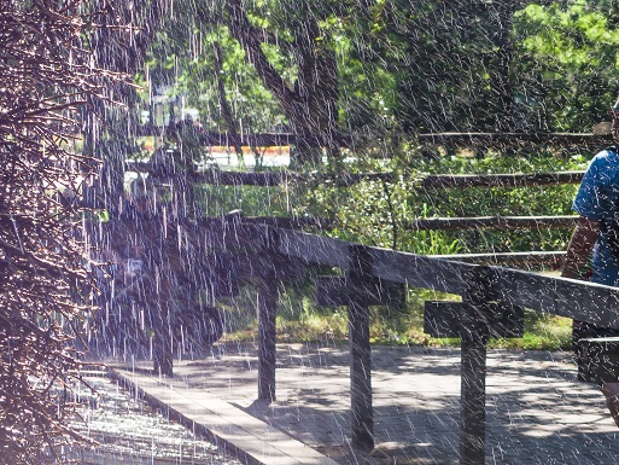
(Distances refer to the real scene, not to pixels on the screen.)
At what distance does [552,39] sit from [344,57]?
12782mm

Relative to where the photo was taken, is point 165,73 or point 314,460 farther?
point 165,73

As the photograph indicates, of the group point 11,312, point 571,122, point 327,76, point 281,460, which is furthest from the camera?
point 571,122

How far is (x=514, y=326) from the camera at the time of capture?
7.99m

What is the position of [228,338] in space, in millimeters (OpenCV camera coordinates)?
(-774, 1020, 15798)

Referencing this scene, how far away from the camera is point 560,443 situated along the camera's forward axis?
1011cm

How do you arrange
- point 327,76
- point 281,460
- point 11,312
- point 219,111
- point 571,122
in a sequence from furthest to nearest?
1. point 571,122
2. point 219,111
3. point 327,76
4. point 281,460
5. point 11,312

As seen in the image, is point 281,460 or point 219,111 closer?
point 281,460

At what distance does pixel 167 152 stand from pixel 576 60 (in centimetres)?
2654

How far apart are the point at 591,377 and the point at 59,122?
3582mm

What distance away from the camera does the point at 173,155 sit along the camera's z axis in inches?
718

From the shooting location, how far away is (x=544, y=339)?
648 inches

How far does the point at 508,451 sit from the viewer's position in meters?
9.83

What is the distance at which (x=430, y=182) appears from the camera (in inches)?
772

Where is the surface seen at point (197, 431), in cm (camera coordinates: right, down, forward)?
(-65, 116, 959)

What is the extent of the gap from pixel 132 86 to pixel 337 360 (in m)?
10.9

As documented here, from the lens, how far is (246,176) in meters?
21.3

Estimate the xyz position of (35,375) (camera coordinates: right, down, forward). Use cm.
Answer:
(-58, 30, 353)

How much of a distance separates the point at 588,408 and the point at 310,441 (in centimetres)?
278

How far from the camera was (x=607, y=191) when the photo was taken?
25.6 ft

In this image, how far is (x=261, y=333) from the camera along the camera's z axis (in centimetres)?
1119

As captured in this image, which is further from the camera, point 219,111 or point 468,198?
point 219,111

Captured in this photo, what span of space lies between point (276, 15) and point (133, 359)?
43.5 ft
